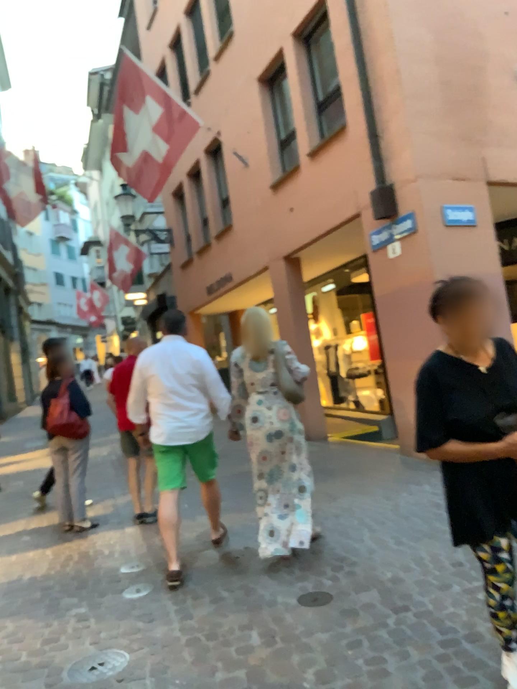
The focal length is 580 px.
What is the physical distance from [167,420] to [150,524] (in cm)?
149

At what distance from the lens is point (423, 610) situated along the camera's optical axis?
9.27ft

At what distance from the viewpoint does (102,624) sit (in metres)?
3.16

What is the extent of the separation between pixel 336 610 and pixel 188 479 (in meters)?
1.51

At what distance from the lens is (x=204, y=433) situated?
393 cm

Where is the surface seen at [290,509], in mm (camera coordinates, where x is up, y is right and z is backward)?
(-1098, 214, -3705)

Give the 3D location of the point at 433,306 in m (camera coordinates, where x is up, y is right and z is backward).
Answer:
(0.11, 0.63, -2.07)

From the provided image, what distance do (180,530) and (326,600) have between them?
5.94 feet

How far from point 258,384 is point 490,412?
2109 millimetres

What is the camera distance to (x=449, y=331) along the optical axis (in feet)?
6.66

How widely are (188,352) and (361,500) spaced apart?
1.99m

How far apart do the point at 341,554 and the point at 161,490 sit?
125 cm

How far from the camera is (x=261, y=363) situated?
3.94 metres

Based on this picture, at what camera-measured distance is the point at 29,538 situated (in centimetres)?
483

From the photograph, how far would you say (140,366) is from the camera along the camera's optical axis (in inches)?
159

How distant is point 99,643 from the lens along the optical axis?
2.95 metres

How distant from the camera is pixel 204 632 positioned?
115 inches

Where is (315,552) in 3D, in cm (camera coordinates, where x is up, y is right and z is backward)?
(-141, 38, -380)
